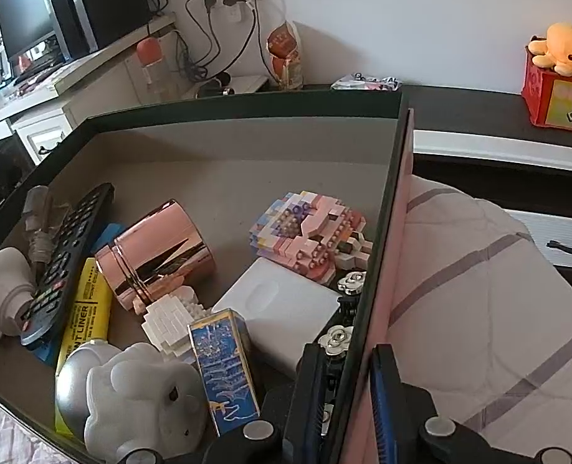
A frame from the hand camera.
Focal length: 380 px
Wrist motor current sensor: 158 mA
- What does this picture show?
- A robot gripper straddles the side of a dark-rimmed open box containing a black remote, a shiny rose-gold cylinder, a pink block model and other small items, in a room with a cloth-covered surface and furniture behind.
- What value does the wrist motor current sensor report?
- The wrist motor current sensor reports 158 mA.
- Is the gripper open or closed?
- The gripper is partly open.
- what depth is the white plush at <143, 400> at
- Approximately 11.1 cm.
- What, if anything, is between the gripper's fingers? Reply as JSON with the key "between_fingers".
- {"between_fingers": "side wall of the box"}
